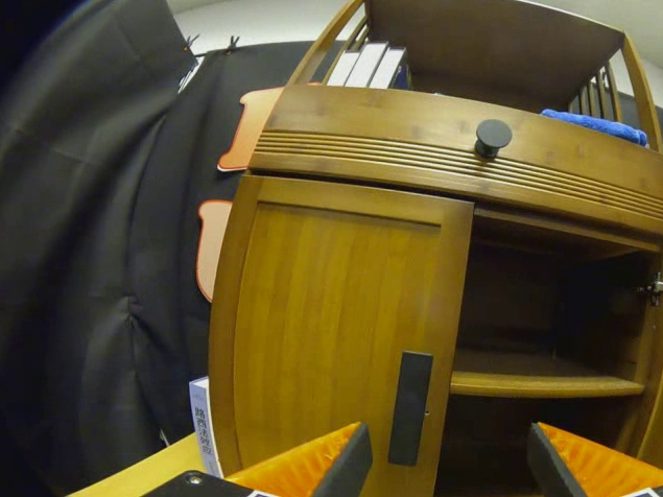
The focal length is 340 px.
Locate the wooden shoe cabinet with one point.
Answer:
(457, 167)

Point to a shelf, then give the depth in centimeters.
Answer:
(541, 384), 29.7 centimeters

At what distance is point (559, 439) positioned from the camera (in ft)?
0.320

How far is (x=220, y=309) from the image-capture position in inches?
14.28

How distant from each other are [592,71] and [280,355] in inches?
35.55

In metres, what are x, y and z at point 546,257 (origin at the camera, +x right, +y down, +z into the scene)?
(0.422, 0.017, 0.562)

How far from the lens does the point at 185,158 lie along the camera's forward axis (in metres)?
0.918

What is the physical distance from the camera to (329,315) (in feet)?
1.102

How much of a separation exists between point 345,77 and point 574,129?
36.9 centimetres

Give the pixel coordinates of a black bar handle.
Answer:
(410, 407)

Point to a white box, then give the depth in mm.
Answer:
(202, 423), 468 mm

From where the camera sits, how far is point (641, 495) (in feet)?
0.122

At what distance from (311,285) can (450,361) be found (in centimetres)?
16.6

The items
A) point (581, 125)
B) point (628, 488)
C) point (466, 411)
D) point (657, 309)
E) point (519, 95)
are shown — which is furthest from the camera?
point (519, 95)

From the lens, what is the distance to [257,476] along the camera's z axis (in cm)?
9.6

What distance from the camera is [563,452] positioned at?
0.282 feet

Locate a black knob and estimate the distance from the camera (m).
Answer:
(492,137), 0.292 m

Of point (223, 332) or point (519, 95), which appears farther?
point (519, 95)

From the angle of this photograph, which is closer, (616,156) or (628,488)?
(628,488)

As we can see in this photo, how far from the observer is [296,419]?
327 millimetres

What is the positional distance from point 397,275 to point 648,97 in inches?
20.11

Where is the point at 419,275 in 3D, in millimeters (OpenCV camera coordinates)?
(86, 30, 321)

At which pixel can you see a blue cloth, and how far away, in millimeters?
[593, 123], 325 millimeters
